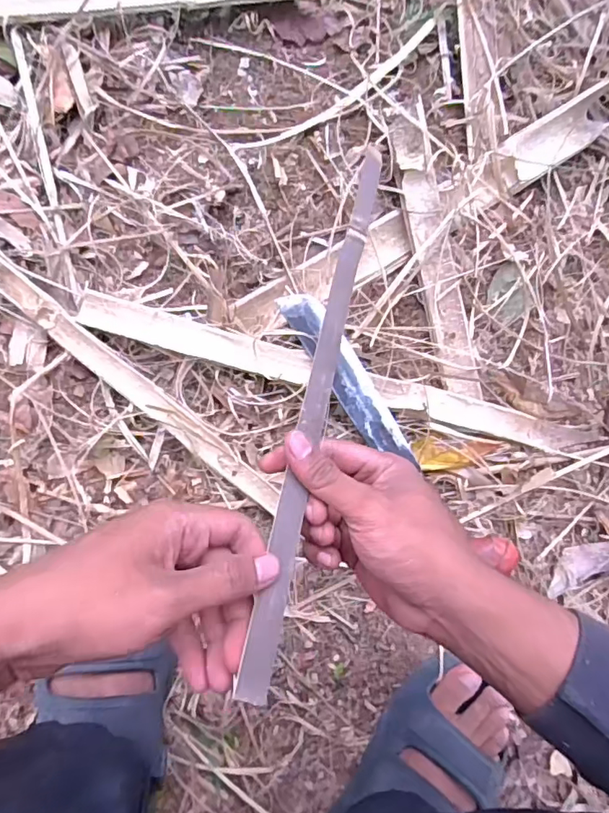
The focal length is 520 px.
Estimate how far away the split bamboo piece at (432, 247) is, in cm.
53.4
